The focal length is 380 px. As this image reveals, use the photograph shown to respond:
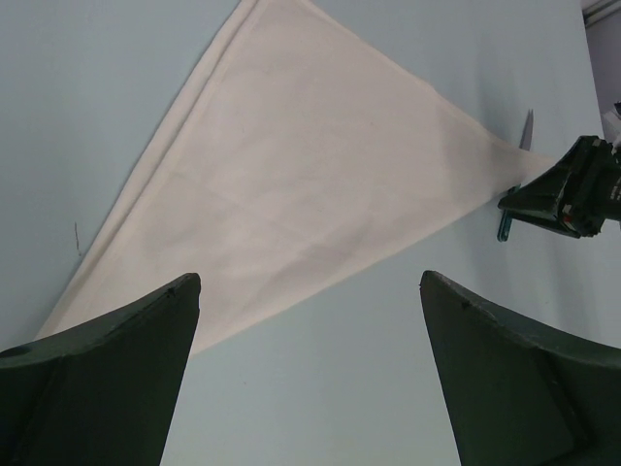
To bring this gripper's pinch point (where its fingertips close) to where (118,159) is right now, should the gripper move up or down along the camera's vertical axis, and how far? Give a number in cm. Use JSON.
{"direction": "up", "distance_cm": 7.9}

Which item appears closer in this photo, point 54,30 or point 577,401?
point 577,401

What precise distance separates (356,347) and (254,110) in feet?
0.843

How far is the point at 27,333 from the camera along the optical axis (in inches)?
10.28

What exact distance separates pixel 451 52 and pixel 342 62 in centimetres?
19.1

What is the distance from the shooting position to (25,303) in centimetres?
26.2

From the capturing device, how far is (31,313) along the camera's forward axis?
0.263 meters

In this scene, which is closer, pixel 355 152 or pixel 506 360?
pixel 506 360

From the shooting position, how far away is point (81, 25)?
298 mm

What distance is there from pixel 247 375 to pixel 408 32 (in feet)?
1.453

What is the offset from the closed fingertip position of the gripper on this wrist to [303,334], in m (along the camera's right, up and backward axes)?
(-0.008, -0.076, -0.213)

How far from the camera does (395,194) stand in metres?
0.438

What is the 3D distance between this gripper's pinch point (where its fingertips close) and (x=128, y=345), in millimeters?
73

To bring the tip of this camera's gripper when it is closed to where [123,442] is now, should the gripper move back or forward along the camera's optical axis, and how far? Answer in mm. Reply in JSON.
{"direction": "back", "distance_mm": 60}

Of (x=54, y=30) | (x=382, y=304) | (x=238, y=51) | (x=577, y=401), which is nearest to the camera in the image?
(x=577, y=401)

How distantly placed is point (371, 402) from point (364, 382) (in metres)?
0.022

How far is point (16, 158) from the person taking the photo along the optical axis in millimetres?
269

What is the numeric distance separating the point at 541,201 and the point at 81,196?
48.1 centimetres

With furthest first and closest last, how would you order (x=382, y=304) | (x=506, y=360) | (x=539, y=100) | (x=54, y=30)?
(x=539, y=100)
(x=382, y=304)
(x=54, y=30)
(x=506, y=360)

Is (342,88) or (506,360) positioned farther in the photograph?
(342,88)

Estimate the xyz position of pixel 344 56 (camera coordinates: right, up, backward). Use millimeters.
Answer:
(35, 201, -423)

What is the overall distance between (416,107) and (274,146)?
0.682ft

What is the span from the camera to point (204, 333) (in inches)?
12.49

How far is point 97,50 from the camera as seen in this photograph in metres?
0.302

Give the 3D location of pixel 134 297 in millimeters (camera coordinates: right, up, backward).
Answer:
(-140, -48, -295)

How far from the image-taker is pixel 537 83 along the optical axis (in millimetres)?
610

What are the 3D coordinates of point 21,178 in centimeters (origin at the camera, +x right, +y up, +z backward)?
(-21.0, 4.1, -26.9)
